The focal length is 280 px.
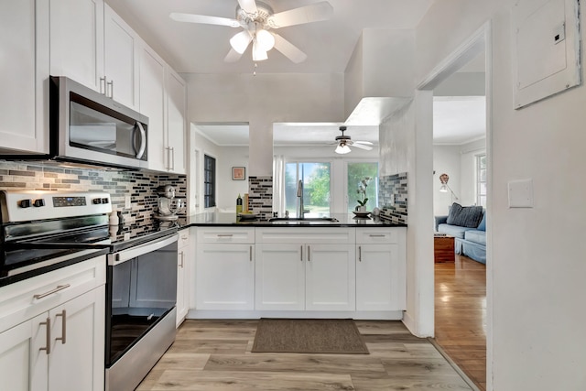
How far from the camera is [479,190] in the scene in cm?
661

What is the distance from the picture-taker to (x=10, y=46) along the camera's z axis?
46.0 inches

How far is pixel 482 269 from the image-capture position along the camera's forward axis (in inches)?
169

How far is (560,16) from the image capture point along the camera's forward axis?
3.15ft

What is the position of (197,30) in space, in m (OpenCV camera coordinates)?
(-0.77, -1.33, 2.26)

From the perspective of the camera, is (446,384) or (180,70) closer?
(446,384)

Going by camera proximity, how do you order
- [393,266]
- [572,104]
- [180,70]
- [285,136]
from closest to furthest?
1. [572,104]
2. [393,266]
3. [180,70]
4. [285,136]

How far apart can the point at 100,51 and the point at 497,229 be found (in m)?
2.40

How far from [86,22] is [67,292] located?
4.84ft

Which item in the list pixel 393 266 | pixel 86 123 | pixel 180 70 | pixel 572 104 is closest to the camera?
pixel 572 104

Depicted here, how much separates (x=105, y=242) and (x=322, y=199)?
5.74 metres

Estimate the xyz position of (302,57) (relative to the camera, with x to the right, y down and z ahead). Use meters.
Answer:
(0.07, -1.01, 2.06)

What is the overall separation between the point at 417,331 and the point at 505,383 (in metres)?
1.04

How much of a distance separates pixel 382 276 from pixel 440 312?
2.65 feet

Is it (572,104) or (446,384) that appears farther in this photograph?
(446,384)

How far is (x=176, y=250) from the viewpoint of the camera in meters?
2.21

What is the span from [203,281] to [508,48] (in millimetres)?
2612

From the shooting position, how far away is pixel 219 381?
5.70ft

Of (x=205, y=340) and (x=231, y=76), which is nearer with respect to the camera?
(x=205, y=340)

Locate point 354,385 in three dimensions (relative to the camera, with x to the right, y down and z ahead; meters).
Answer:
(0.37, 1.15, 1.70)

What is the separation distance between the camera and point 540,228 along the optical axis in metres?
1.07

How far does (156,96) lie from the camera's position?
7.82 feet

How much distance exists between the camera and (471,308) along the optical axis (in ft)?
9.32
